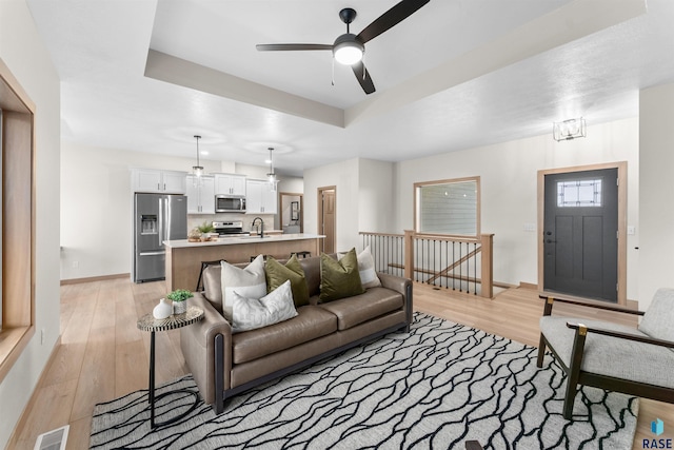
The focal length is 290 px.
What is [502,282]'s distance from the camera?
5.29 meters

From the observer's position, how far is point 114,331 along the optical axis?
10.6ft

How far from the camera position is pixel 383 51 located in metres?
2.75

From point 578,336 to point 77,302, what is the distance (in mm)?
5849

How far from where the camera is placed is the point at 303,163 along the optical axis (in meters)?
7.33

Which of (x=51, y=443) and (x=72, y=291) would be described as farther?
(x=72, y=291)

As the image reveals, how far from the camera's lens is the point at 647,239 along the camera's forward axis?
2990 millimetres

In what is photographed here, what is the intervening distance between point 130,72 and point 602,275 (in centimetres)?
647

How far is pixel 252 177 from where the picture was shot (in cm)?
735

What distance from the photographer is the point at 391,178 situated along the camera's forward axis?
7195mm

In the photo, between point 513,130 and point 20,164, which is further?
point 513,130

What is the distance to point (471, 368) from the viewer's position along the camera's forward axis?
245 centimetres

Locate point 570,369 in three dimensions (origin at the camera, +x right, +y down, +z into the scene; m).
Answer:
(1.48, 0.91, 1.82)

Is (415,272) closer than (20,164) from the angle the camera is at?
No

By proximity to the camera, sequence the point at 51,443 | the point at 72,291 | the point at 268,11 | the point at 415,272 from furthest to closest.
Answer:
the point at 415,272 → the point at 72,291 → the point at 268,11 → the point at 51,443

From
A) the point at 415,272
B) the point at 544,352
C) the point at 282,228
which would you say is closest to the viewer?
the point at 544,352

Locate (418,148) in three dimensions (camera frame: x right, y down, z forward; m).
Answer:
(1.61, -1.51, 5.65)

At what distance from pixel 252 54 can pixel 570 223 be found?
16.8 feet

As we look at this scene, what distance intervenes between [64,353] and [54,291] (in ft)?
1.96

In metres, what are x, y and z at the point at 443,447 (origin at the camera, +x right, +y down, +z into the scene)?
(0.61, 1.26, 1.63)

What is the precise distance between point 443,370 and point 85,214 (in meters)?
6.49

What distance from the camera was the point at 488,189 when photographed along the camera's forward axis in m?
5.45

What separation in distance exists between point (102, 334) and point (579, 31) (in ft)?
17.1
